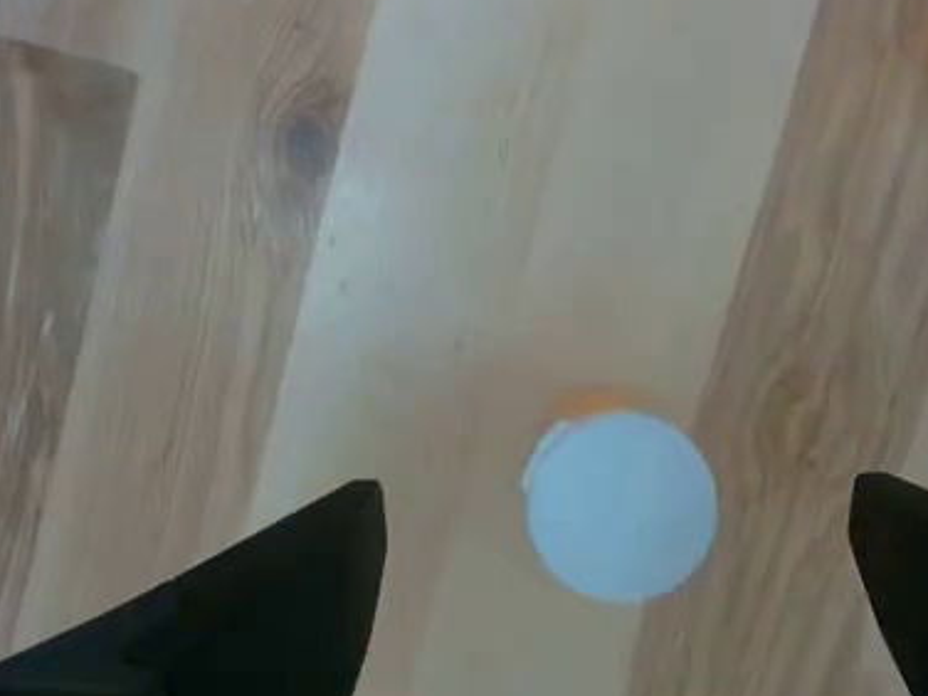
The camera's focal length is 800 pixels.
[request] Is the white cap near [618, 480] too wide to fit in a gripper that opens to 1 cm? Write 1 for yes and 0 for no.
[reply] 1
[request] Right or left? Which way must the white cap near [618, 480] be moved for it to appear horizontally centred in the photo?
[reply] left
